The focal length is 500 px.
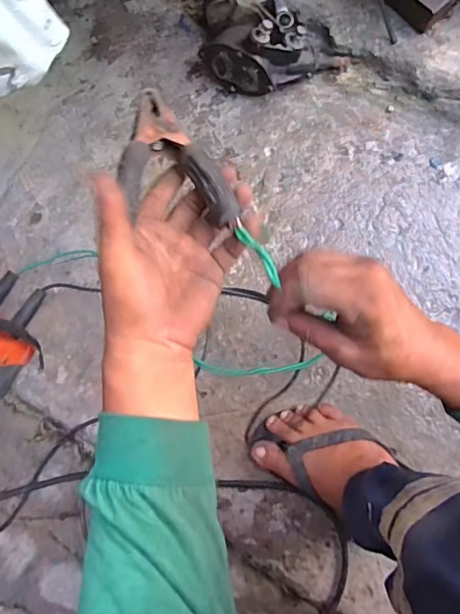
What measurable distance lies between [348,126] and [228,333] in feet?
1.164

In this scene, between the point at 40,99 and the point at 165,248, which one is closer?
the point at 165,248

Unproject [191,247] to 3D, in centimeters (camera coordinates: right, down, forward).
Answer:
(-3.0, -5.0, 39.8)

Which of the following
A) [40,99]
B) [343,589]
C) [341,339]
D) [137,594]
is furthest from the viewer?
[40,99]

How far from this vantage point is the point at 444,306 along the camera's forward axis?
69.2cm

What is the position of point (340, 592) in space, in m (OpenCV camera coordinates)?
(0.139, 0.342, 0.683)

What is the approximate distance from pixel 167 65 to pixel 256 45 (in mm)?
181

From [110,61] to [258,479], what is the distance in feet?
2.156

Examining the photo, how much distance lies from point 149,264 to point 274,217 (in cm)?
40.3

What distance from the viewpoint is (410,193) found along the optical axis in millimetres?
703

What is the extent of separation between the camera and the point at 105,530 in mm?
334

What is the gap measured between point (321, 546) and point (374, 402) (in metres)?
0.187

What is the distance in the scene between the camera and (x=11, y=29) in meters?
0.314

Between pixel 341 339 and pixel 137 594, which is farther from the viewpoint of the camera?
pixel 341 339

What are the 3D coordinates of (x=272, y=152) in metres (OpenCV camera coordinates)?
(0.064, -0.234, 0.720)

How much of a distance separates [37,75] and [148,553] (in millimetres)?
340

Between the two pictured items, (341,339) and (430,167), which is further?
(430,167)

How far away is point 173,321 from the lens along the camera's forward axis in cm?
36.0

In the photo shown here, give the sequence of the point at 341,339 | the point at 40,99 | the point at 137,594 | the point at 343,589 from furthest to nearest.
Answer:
the point at 40,99 → the point at 343,589 → the point at 341,339 → the point at 137,594

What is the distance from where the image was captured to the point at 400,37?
68.0 cm

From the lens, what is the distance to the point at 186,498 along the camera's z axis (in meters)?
0.345

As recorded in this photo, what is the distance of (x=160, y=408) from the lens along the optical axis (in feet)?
1.154

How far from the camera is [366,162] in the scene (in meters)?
0.708
